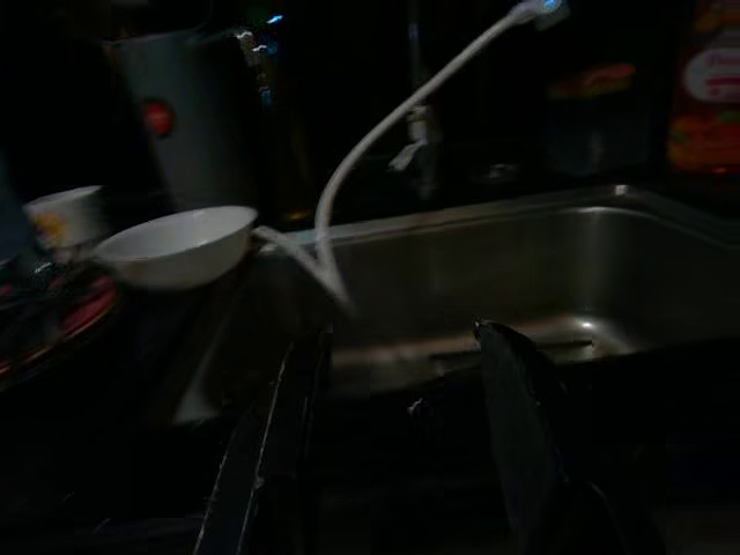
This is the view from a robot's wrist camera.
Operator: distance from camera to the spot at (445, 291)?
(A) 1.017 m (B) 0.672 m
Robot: B
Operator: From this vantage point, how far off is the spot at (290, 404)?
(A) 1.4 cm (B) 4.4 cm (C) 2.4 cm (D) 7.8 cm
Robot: D
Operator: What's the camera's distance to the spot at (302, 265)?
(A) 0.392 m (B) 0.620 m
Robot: B
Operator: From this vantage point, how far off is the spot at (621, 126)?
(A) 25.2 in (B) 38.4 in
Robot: A
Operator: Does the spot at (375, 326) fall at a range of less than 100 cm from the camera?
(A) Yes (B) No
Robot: A
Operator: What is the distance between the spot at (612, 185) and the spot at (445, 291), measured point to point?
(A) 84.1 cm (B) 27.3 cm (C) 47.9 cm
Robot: B
